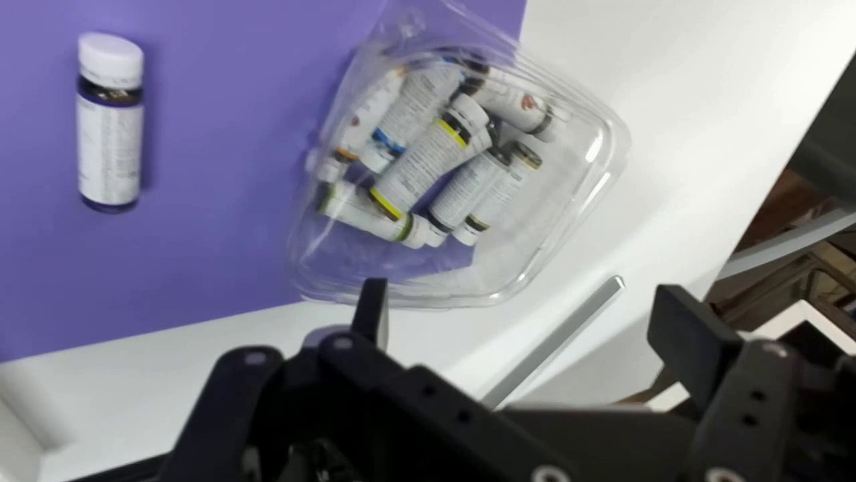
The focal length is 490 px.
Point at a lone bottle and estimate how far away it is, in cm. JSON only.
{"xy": [110, 147], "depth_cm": 21.8}
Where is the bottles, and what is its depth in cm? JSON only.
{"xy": [421, 161], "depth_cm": 26.6}
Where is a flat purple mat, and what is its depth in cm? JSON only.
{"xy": [221, 268], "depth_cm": 31.6}
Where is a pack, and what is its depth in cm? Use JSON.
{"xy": [555, 195], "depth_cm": 39.2}
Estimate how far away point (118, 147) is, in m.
0.219
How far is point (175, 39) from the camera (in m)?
0.222
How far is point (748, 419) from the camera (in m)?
0.086
